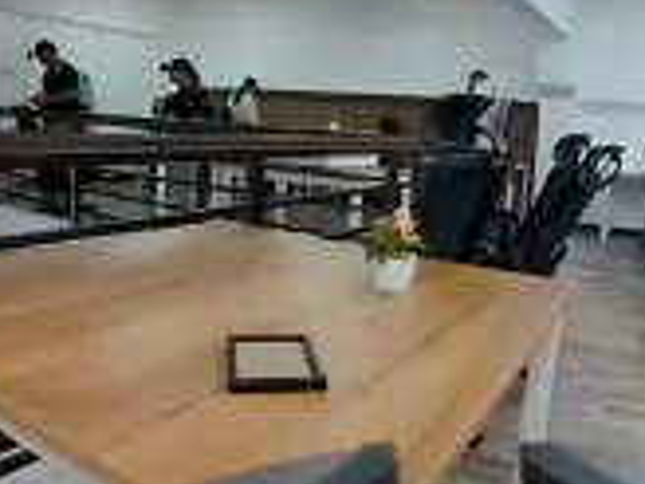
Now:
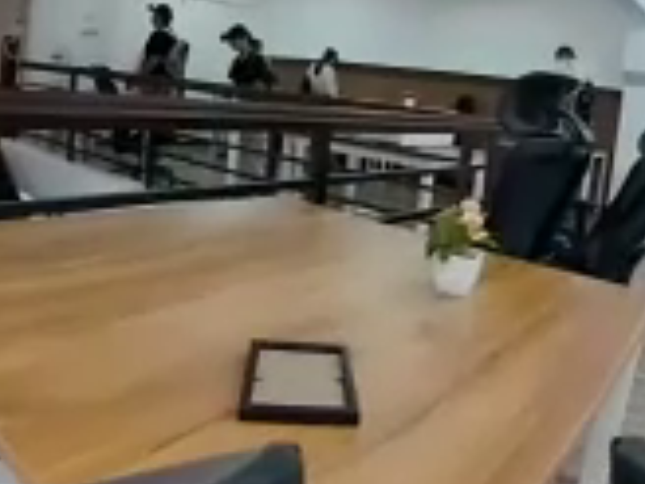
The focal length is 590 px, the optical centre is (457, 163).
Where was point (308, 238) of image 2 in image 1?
[254, 254]
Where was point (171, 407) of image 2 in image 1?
[169, 390]
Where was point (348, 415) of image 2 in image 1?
[317, 383]
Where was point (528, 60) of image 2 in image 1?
[445, 82]
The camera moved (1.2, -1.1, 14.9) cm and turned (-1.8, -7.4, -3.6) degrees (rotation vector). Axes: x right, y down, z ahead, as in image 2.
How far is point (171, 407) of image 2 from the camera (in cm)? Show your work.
Match in image 1: (169, 390)
Lens distortion: too large to triangulate
Depth: about 49.1 cm
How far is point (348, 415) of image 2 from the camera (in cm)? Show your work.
Match in image 1: (317, 383)
Lens distortion: too large to triangulate
Depth: about 52.3 cm
